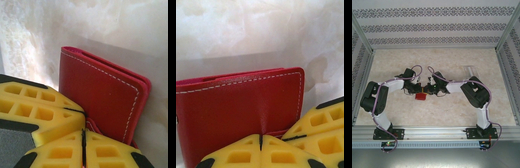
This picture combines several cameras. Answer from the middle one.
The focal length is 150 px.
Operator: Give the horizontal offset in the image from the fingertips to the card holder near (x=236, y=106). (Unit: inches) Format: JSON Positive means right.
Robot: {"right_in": -0.5}
